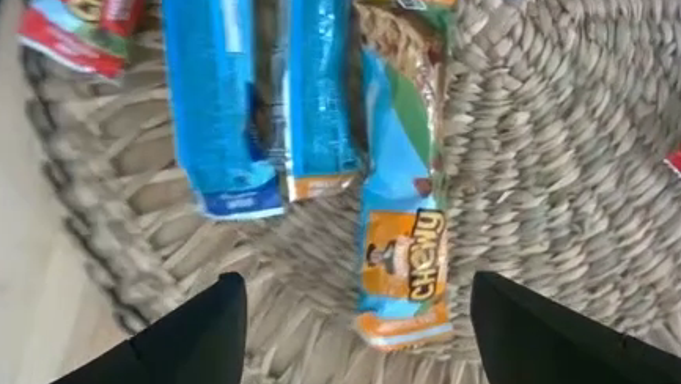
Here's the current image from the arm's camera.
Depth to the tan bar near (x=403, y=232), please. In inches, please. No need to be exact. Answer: ~7 in
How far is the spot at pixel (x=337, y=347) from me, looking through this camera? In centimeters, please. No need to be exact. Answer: ~20 cm
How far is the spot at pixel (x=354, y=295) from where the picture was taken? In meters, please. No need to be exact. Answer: ~0.20 m
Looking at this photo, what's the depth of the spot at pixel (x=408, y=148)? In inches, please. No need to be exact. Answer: ~7 in
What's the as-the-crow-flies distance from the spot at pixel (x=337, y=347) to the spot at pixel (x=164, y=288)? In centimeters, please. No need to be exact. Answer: ~7 cm
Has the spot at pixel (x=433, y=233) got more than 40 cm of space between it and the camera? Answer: no
